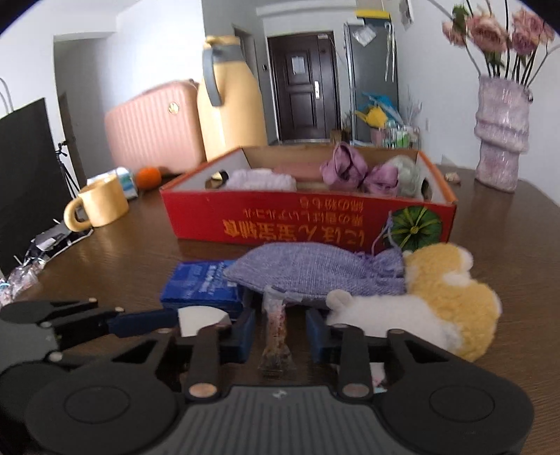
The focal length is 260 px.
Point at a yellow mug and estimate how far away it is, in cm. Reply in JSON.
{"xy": [104, 201], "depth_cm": 40.5}
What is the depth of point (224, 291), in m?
0.20
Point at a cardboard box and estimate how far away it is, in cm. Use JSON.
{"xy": [345, 220], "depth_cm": 23.9}
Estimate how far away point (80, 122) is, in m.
2.84
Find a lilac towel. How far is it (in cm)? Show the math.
Position in the image: (306, 271)
Endpoints: (223, 273), (403, 271)
Apparent span = √((403 − 223)² + (273 − 271)²) = 180 px
True span ≈ 14.0 cm
Distance = focal length × true span ÷ apparent span = 260 × 14.0 ÷ 180 = 20.2 cm
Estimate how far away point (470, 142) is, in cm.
86.0
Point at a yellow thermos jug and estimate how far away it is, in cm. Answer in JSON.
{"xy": [230, 102], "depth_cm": 43.6}
